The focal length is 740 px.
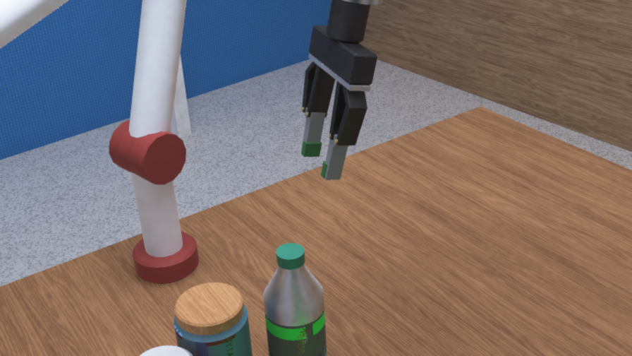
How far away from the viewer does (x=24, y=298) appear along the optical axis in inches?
40.54

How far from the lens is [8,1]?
784 mm

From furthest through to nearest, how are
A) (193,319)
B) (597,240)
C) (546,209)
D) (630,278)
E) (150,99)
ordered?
(546,209) → (597,240) → (630,278) → (150,99) → (193,319)

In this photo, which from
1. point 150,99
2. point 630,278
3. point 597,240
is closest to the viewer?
point 150,99

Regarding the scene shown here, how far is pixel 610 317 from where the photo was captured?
941 millimetres

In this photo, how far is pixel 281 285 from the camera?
30.80 inches

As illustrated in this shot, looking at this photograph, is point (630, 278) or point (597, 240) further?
point (597, 240)

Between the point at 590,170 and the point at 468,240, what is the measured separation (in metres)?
0.312

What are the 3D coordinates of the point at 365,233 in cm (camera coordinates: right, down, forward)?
(7.5, 8.4, 113.2)

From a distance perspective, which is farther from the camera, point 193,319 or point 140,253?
point 140,253

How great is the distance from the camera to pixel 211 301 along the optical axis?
30.48 inches

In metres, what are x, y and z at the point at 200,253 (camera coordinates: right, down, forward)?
(-0.172, 0.112, 1.106)

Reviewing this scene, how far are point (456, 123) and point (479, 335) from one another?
61.0 centimetres

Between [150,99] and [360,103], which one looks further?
[150,99]

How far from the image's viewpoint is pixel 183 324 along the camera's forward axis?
0.753 m

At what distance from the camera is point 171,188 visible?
1010 mm

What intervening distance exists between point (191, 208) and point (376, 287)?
2.017m

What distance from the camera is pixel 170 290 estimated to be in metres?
1.030

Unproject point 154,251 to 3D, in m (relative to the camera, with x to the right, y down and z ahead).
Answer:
(-0.225, 0.102, 1.036)

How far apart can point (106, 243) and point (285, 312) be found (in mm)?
2119

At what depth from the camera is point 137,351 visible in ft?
3.038

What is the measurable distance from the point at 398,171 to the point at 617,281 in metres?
0.420

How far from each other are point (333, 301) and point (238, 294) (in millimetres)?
238
